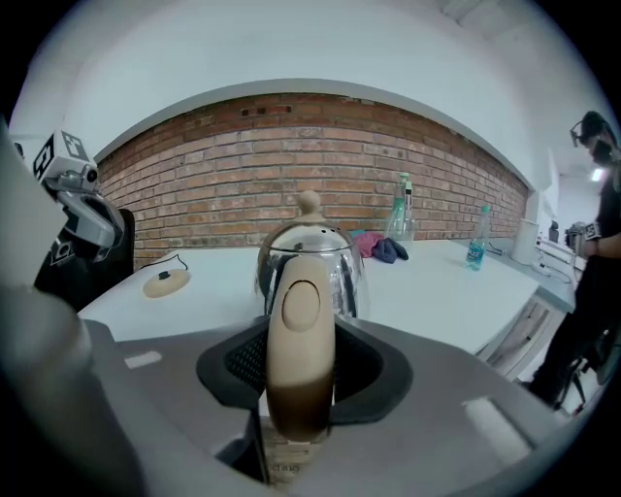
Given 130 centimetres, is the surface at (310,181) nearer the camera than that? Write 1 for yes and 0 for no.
1

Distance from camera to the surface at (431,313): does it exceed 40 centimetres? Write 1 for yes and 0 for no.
0

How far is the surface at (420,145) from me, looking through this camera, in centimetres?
58.6

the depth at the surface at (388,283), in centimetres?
36.4

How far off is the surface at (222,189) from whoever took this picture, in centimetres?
60.3

